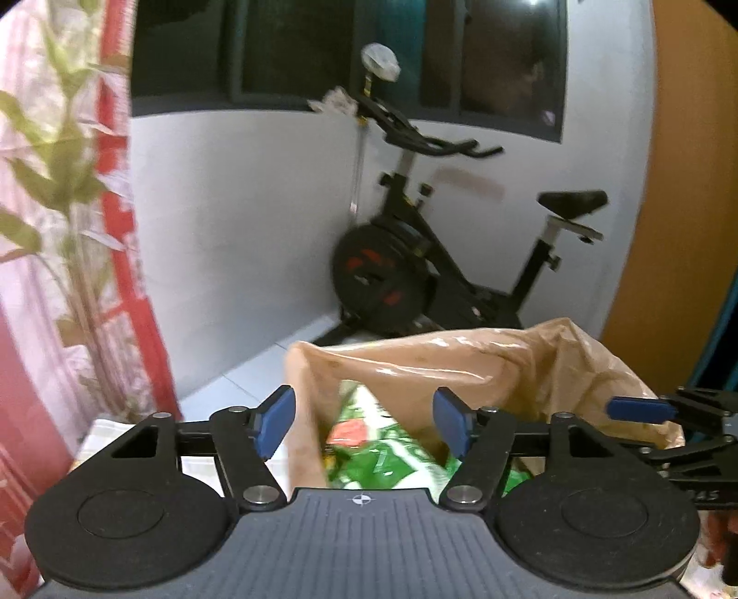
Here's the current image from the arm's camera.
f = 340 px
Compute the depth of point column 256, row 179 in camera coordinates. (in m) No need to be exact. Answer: Close to 1.12 meters.
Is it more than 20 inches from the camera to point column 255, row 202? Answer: Yep.
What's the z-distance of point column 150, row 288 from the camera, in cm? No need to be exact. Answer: About 91 centimeters from the camera.
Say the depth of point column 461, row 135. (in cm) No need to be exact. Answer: Roughly 124 centimeters.
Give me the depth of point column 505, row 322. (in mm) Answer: It's about 1167 millimeters away.
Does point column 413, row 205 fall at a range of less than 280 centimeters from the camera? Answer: Yep.
